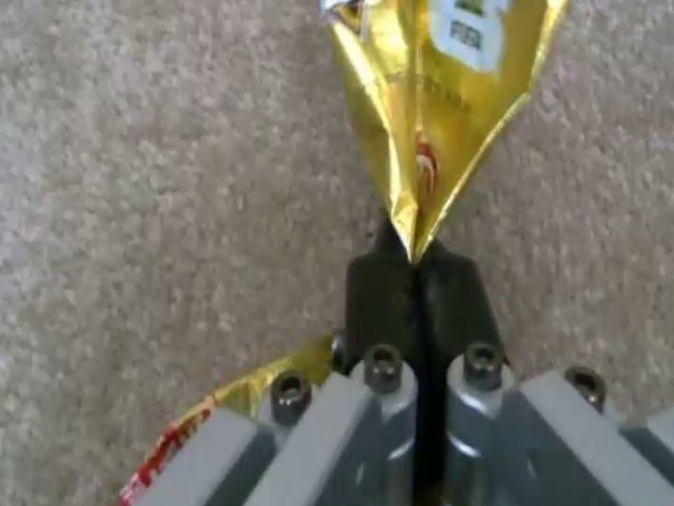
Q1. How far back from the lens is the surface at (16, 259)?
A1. About 13.4 cm.

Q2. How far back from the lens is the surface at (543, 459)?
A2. About 7.4 cm.

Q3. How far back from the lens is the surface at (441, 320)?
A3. About 10.3 cm.

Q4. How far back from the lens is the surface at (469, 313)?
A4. About 10.4 cm.

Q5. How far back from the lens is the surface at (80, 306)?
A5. About 13.2 cm.

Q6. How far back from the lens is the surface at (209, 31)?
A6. About 15.8 cm.

